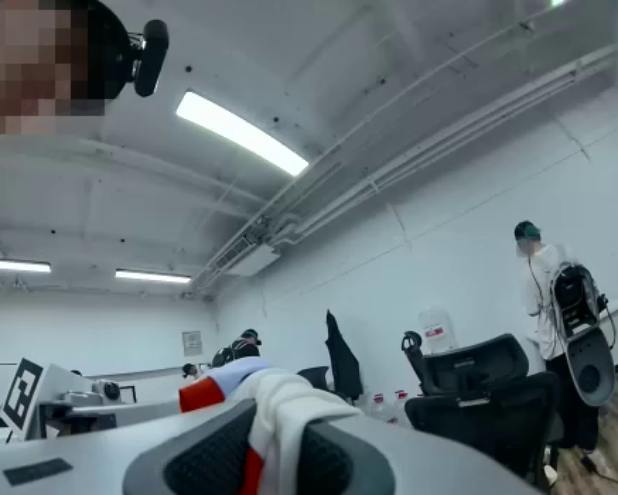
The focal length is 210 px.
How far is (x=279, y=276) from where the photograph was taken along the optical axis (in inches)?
136.84

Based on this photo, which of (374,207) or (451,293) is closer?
(451,293)

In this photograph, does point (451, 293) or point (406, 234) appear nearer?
point (451, 293)

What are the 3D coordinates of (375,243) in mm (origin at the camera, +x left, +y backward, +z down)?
(-818, -2665, -55)

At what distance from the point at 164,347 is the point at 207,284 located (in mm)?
1451

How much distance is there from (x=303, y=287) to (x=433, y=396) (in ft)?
8.69

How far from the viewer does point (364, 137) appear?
248.3 centimetres

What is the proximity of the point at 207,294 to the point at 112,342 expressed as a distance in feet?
7.30

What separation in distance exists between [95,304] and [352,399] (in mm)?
4167

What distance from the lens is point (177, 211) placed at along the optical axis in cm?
253.5

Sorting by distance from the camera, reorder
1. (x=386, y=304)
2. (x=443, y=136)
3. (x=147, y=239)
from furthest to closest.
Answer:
(x=147, y=239) > (x=386, y=304) > (x=443, y=136)

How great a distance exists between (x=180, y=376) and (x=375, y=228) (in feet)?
13.34

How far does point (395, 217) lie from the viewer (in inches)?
102.25

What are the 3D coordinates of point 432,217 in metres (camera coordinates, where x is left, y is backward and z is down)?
(-1.376, -2.340, -0.370)

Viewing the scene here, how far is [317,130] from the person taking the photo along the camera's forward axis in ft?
8.16

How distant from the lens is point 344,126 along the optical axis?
2.56 metres

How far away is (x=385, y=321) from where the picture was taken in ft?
7.66

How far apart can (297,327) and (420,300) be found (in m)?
1.71

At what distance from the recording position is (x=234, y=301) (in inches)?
159.24

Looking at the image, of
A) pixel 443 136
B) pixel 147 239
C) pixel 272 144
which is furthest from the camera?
pixel 147 239

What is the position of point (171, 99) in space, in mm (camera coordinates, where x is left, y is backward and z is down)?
(1161, -1571, -1423)

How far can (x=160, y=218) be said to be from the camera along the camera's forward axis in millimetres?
2498

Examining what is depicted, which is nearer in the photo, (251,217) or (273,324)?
(251,217)
